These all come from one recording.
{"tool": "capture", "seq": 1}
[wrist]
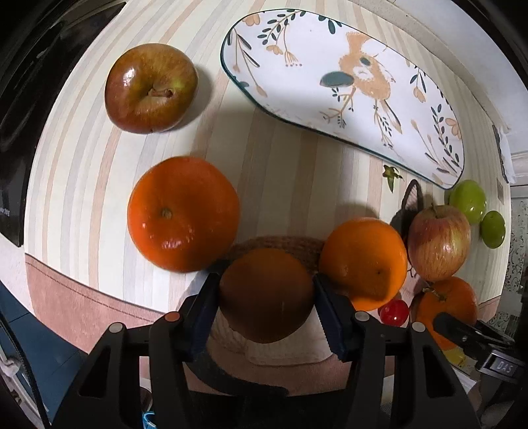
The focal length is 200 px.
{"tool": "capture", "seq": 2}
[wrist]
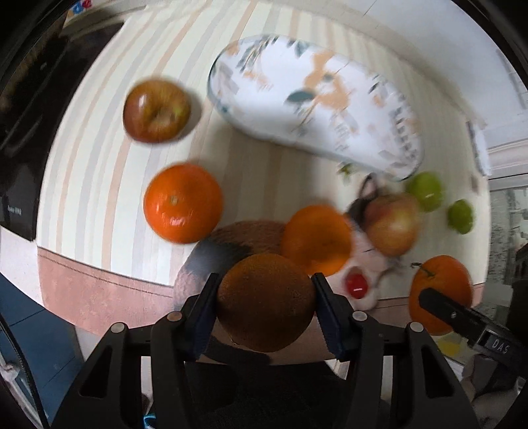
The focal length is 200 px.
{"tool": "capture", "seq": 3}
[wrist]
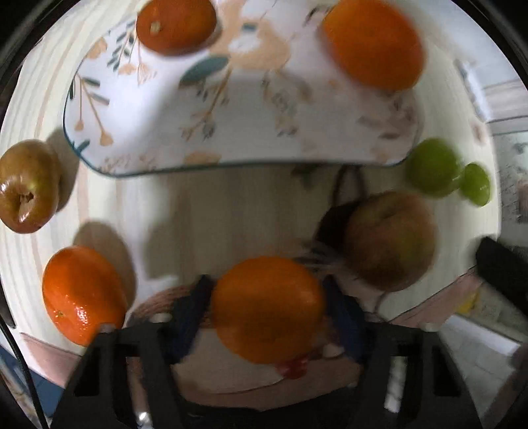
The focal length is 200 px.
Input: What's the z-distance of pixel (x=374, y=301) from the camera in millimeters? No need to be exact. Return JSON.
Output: {"value_mm": 149}
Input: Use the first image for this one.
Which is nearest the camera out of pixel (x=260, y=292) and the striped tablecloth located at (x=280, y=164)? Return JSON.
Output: {"value": "pixel (x=260, y=292)"}
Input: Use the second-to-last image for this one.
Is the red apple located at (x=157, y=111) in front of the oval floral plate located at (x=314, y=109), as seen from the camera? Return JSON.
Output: {"value": true}
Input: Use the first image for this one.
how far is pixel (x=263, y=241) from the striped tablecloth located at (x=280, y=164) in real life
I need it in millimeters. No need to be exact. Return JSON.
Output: {"value_mm": 56}
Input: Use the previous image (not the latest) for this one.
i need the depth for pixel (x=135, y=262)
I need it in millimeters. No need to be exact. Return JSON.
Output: {"value_mm": 166}
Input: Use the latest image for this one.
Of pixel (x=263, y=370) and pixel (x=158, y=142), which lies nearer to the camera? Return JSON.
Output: {"value": "pixel (x=158, y=142)"}
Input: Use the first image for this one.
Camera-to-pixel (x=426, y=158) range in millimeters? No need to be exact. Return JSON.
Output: {"value_mm": 153}
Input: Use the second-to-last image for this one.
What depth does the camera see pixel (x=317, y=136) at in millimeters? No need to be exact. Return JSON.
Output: {"value_mm": 194}
